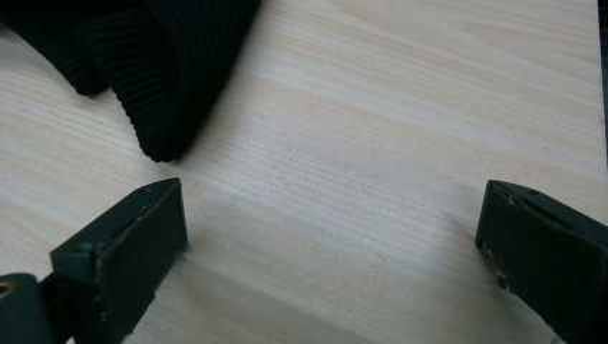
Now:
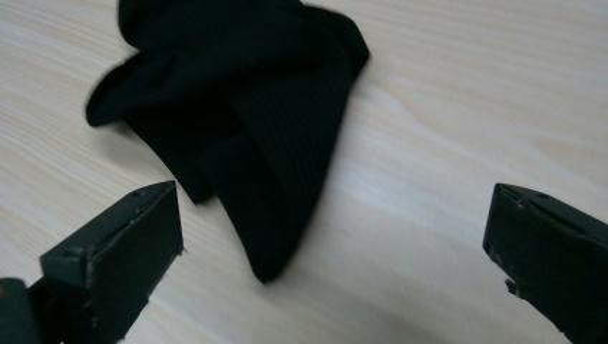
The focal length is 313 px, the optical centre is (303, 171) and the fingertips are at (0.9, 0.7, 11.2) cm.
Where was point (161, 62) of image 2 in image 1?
out of view
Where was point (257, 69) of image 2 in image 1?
out of view
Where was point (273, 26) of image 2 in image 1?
out of view
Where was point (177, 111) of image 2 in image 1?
out of view
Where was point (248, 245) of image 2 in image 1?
[142, 131]
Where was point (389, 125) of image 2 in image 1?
[311, 15]
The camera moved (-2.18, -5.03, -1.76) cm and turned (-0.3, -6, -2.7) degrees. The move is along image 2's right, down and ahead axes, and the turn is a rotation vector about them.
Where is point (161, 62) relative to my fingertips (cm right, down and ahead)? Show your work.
Match in image 1: out of view, so can't triangulate
Depth by eye ≈ 18.0 cm
Right of the camera = (x - centre x) * depth / focal length = (161 - 303) * 18.0 / 313 = -8.2 cm
Down from the camera = (y - centre y) * depth / focal length = (62 - 171) * 18.0 / 313 = -6.3 cm
From the fingertips = (right, down, depth) - fingertips = (-8.2, -6.3, 18.0) - (0.9, 0.7, 11.2) = (-9.1, -7.0, 6.8) cm
Between the fingers? no
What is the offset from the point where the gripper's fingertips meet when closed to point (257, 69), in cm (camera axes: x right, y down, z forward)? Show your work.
Match in image 1: out of view, so can't triangulate
Depth by eye ≈ 16.0 cm
Right of the camera = (x - centre x) * depth / focal length = (257 - 303) * 16.0 / 313 = -2.4 cm
Down from the camera = (y - centre y) * depth / focal length = (69 - 171) * 16.0 / 313 = -5.2 cm
From the fingertips = (right, down, depth) - fingertips = (-2.4, -5.2, 16.0) - (0.9, 0.7, 11.2) = (-3.3, -5.9, 4.8) cm
Between the fingers? no
